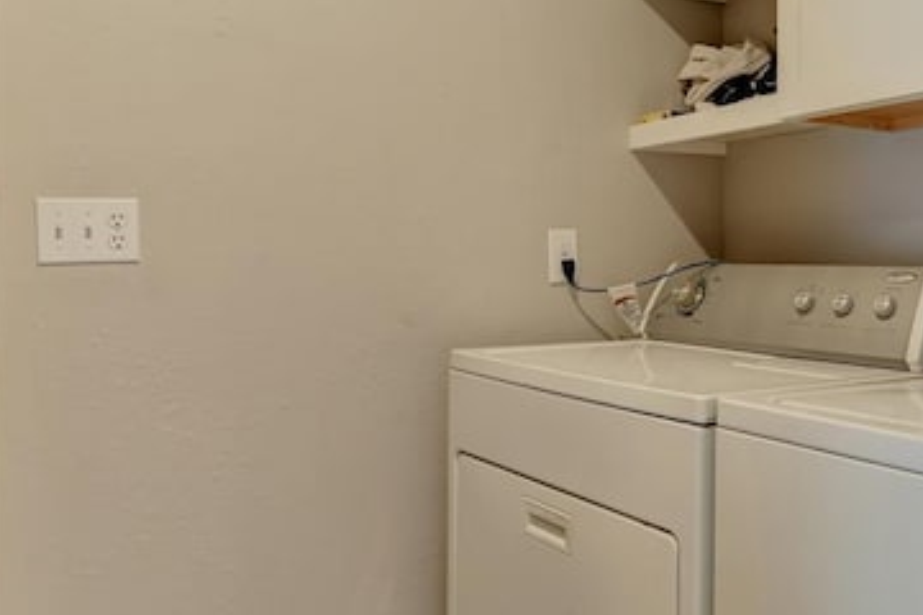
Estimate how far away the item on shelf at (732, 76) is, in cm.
213.5
